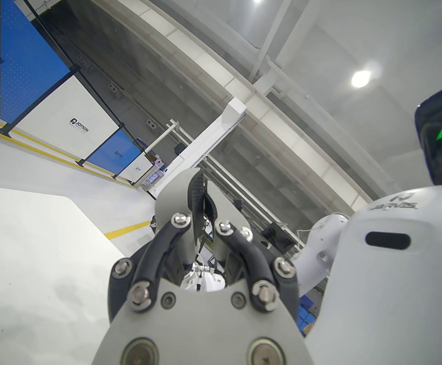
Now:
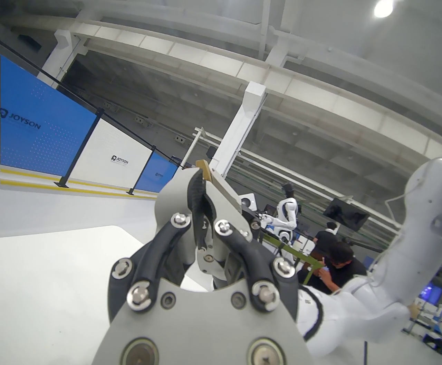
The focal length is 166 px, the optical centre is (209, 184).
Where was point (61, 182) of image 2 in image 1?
[4, 129]
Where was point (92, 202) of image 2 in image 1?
[33, 162]
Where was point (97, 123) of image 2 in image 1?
[68, 79]
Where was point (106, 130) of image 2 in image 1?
[75, 89]
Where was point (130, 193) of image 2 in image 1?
[80, 163]
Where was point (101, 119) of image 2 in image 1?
[73, 76]
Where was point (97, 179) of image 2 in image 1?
[46, 138]
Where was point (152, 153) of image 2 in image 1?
[118, 129]
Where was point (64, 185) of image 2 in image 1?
[7, 133]
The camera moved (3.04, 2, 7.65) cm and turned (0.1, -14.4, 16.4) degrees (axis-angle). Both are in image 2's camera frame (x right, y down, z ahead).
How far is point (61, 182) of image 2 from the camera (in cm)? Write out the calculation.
Match in image 1: (4, 129)
Lens distortion: too large to triangulate
Depth by eye ≈ 208.7 cm
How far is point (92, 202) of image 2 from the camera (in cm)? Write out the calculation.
Match in image 1: (33, 162)
Lens distortion: too large to triangulate
Depth by eye ≈ 216.0 cm
